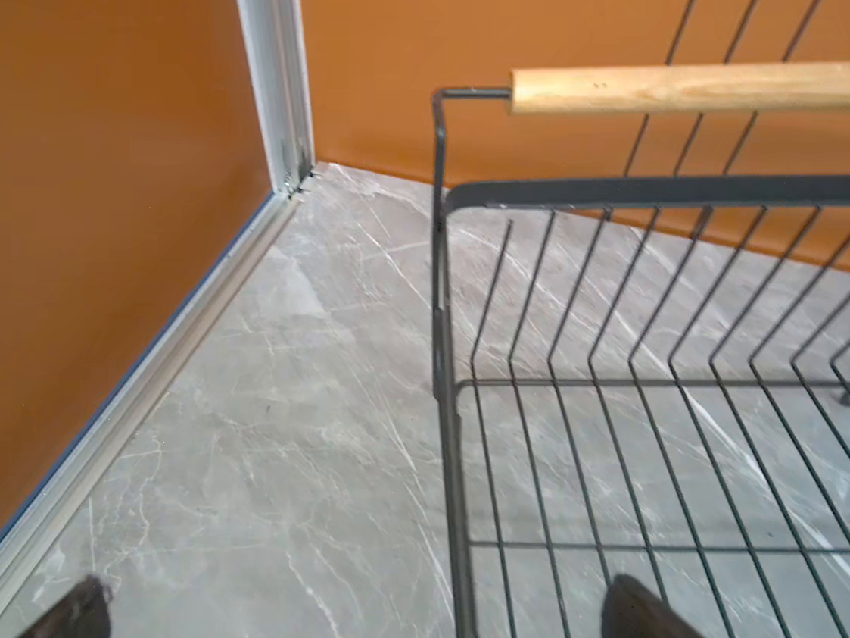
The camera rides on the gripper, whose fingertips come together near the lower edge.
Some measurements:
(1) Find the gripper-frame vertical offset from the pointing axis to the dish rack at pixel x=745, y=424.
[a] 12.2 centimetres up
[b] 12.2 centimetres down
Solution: [b] 12.2 centimetres down
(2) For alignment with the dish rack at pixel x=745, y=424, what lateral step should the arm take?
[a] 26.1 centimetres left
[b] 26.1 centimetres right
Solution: [b] 26.1 centimetres right
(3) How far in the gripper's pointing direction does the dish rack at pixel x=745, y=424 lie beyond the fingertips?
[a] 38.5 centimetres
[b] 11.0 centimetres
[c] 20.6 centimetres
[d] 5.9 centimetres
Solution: [c] 20.6 centimetres
